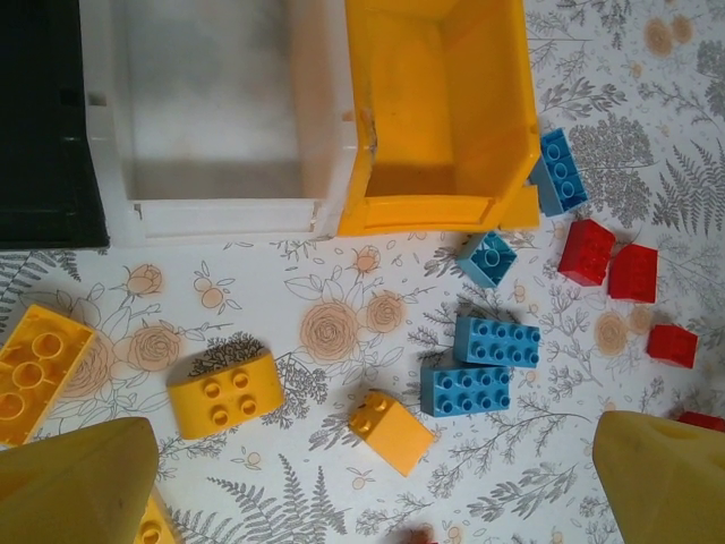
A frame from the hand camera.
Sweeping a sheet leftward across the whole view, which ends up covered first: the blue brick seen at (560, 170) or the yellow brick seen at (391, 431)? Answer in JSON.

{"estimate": "the blue brick"}

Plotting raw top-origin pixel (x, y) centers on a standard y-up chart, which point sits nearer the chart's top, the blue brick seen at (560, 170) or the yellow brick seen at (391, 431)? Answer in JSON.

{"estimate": "the yellow brick"}

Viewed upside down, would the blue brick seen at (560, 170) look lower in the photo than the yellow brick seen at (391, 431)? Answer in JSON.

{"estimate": "yes"}

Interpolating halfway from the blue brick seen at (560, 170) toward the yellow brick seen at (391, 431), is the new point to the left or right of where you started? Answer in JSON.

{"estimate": "left"}

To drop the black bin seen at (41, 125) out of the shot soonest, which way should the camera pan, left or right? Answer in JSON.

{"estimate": "right"}

